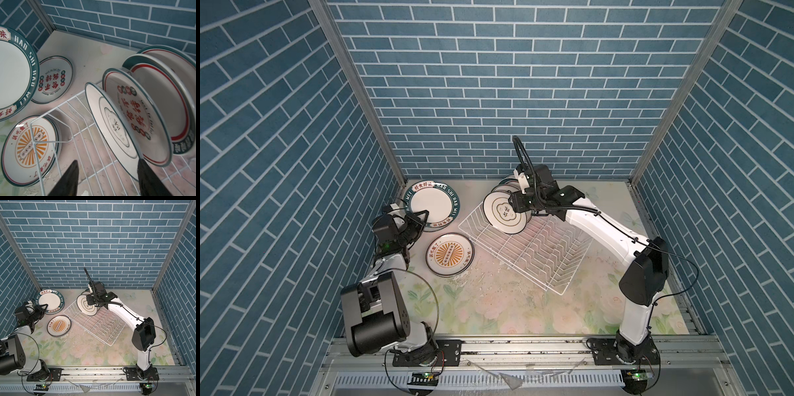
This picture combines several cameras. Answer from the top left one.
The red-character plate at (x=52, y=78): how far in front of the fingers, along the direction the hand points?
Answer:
Looks like 36.7cm.
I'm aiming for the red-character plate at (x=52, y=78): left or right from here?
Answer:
Easy: left.
